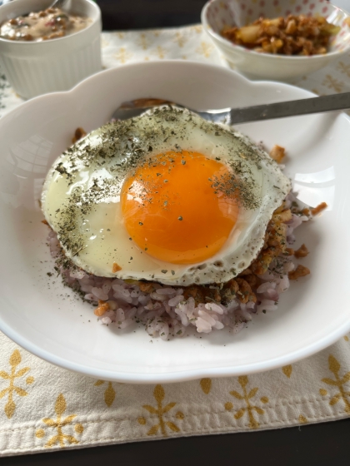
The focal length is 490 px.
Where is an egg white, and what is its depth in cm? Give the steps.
Location: (107, 173)
Edges: (42, 201), (290, 188)
Apparent span = sqrt((290 - 42)^2 + (201 - 188)^2) = 248 px
Physical span: about 10.0 cm
Distance = focal length * physical span / apparent span = 490 * 10.0 / 248 = 19.8 cm
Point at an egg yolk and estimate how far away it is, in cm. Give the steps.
Location: (179, 206)
Edges: (121, 203), (237, 210)
Apparent span = sqrt((237 - 121)^2 + (210 - 203)^2) = 116 px
Physical span: about 4.4 cm
Distance = focal length * physical span / apparent span = 490 * 4.4 / 116 = 18.6 cm
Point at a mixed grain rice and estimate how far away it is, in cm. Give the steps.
Location: (176, 299)
Edges: (66, 284), (308, 271)
Apparent span = sqrt((308 - 66)^2 + (284 - 271)^2) = 242 px
Physical span: about 9.4 cm
Distance = focal length * physical span / apparent span = 490 * 9.4 / 242 = 19.0 cm
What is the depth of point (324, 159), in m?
0.22
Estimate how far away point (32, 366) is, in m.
0.18
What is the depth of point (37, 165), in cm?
21.7
